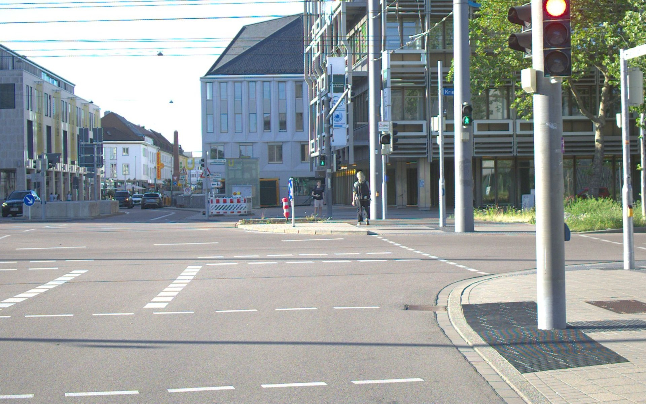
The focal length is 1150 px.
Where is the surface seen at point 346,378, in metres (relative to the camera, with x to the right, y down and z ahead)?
(0.19, 1.37, 8.78)

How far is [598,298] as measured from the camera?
14.3 m

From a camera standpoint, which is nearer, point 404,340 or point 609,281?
point 404,340

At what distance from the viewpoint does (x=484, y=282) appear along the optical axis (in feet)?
55.5

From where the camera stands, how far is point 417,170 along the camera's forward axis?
245 feet

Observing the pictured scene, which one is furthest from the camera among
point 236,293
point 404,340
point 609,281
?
point 609,281

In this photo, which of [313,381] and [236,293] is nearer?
[313,381]

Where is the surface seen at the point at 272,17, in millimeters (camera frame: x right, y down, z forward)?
(-1558, -5783, 37129)

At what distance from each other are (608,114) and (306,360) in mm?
59776

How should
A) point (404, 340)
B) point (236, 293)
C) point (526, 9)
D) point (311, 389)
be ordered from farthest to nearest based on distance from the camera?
point (526, 9)
point (236, 293)
point (404, 340)
point (311, 389)

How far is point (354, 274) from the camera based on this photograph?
18430 millimetres

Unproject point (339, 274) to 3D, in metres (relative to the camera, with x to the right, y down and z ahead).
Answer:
(0.30, 1.21, 18.43)

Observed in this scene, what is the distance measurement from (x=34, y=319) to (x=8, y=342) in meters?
1.82

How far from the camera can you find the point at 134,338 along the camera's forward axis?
1106 centimetres

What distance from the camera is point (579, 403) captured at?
792 cm

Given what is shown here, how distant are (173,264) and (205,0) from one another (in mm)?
15214

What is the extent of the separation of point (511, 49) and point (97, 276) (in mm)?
45490

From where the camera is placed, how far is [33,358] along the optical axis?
9.82m

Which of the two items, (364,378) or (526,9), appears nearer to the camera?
(364,378)

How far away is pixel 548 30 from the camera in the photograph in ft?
198

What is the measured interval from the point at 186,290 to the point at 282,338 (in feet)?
16.9

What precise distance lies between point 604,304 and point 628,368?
4.87m

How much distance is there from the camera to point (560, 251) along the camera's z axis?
2357cm
